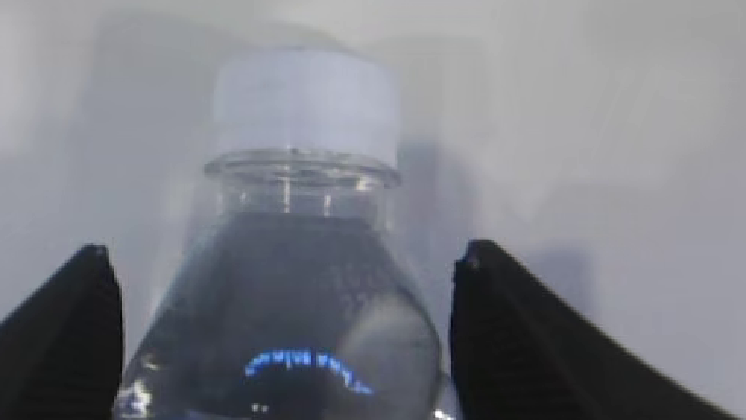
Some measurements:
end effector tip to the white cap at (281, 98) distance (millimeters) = 29
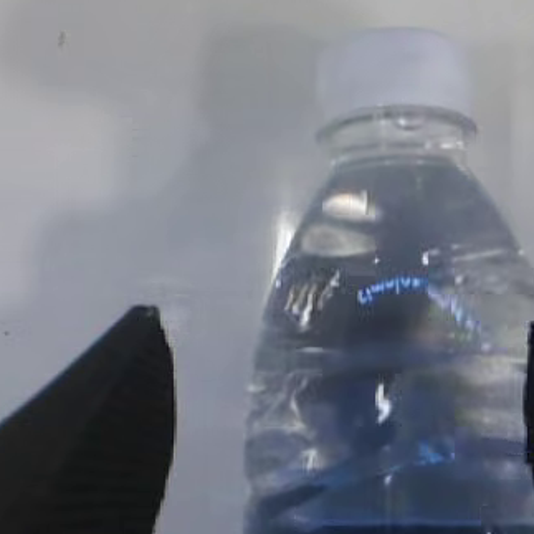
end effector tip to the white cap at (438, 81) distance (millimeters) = 91
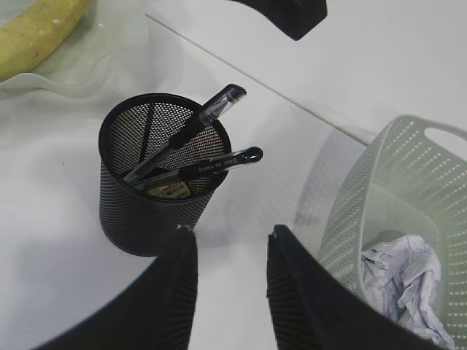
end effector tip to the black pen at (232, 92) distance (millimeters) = 127
